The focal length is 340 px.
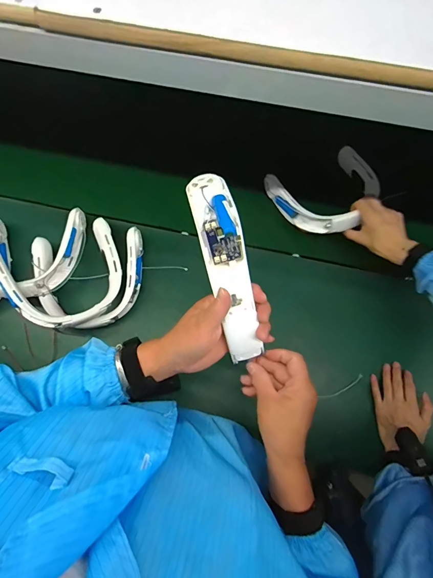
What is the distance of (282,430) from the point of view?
37.6 centimetres

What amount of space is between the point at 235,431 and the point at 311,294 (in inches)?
14.48

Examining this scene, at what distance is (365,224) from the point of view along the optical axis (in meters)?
0.642

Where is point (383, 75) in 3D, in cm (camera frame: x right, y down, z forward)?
(14.6, -18.7, 29.8)

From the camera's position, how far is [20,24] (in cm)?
33.0

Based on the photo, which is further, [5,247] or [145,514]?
[5,247]

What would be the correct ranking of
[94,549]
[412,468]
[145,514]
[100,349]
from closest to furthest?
[94,549] < [145,514] < [100,349] < [412,468]

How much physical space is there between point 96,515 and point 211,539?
0.300 feet

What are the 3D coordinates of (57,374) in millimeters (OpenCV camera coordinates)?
(-187, 101, 399)

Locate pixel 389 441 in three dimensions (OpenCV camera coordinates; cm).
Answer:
(31.1, 27.4, 61.0)

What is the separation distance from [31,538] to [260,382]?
27.3 cm

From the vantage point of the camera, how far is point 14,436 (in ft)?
0.859

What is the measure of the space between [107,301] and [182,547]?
0.505 metres

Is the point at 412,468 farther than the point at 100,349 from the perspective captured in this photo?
Yes

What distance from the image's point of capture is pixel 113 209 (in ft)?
2.584

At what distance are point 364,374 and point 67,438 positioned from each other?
582 mm

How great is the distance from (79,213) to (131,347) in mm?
430

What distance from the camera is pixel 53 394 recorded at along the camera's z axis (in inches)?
15.32

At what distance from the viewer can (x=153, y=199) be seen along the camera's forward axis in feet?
2.592

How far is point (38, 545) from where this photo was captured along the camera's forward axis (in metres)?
0.183

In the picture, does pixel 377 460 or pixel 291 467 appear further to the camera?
pixel 377 460

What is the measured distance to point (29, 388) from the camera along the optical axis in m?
0.392

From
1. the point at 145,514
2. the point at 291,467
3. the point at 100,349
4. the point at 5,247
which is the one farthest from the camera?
the point at 5,247
